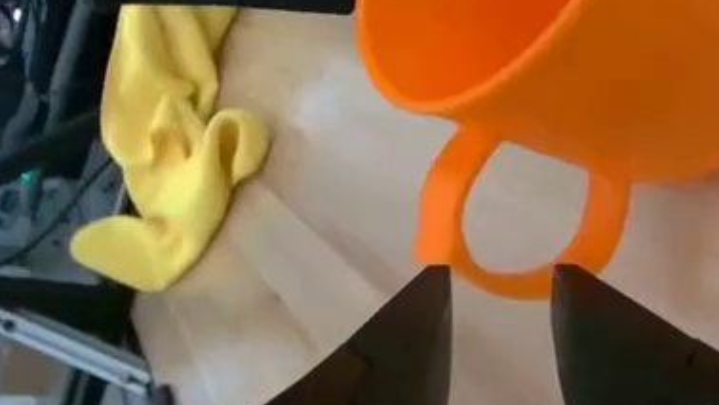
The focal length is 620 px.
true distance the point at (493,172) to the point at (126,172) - 15.4 inches
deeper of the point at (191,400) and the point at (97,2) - the point at (191,400)
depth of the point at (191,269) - 20.0 inches
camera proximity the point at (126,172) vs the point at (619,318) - the point at (619,318)
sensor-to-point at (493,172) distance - 9.3 inches
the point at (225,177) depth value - 17.6 inches
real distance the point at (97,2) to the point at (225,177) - 10.0 inches
